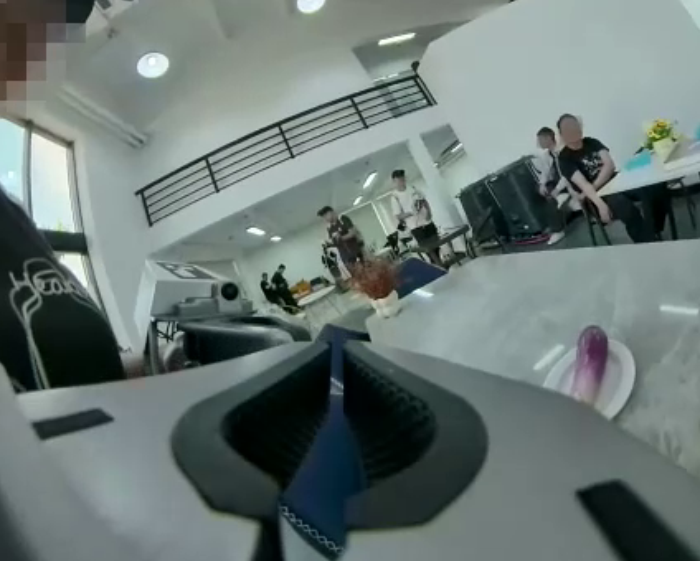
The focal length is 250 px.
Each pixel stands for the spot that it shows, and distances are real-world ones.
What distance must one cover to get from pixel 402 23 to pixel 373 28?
2.428ft

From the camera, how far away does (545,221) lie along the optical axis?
2609mm

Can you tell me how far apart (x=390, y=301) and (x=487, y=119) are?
12.952 ft

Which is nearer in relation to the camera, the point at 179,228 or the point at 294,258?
the point at 179,228

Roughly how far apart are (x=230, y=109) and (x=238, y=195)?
1834 millimetres

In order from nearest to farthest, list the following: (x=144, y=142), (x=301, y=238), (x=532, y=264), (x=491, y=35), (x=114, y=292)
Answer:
(x=532, y=264), (x=491, y=35), (x=114, y=292), (x=144, y=142), (x=301, y=238)

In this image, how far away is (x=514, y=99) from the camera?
2.510 meters

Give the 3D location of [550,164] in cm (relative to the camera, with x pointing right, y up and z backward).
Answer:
(248.7, 128.9, -235.9)

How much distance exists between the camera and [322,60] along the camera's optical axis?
378.6cm

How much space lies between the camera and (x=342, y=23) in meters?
3.632

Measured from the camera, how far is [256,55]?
3593 millimetres

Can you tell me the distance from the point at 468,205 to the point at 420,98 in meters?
2.597

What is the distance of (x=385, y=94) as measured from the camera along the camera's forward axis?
4.056 metres

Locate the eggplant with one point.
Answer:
[591,353]

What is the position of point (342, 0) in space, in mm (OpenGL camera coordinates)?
(-106, 6250, -3458)

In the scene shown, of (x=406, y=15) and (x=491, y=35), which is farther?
(x=406, y=15)

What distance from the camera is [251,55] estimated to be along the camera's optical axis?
3577mm

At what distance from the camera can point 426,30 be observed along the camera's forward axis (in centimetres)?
395.9
